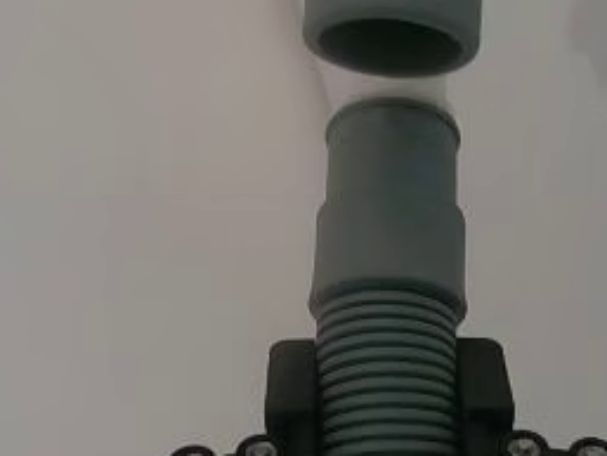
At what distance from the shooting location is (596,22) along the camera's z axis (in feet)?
0.806

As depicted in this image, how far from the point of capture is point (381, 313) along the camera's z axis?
0.147 m

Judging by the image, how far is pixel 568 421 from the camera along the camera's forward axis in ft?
0.786

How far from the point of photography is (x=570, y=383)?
0.790 feet

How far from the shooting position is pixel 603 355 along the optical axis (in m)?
0.232

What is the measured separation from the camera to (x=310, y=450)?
140 millimetres

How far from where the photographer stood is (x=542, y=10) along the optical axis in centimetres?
26.5

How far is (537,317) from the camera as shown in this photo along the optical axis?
254 millimetres
